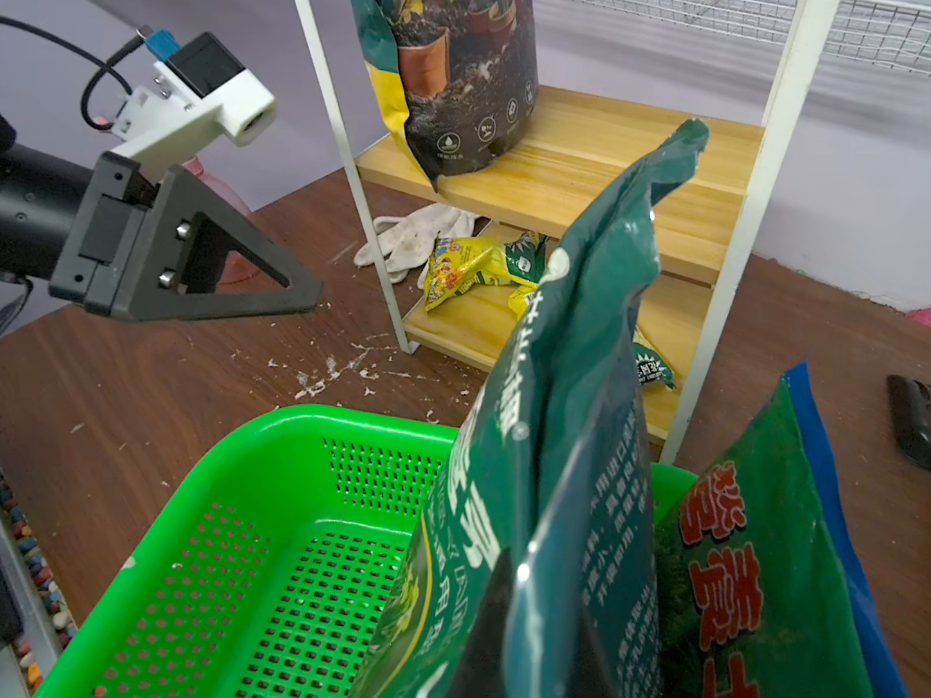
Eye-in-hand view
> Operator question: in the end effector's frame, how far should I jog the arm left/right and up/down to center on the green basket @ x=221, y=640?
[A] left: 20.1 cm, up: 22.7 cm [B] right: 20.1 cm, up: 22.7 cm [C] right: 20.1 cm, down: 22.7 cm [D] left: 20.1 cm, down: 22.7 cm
[D] left: 20.1 cm, down: 22.7 cm
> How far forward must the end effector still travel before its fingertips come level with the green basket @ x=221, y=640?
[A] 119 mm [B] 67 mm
[A] 119 mm
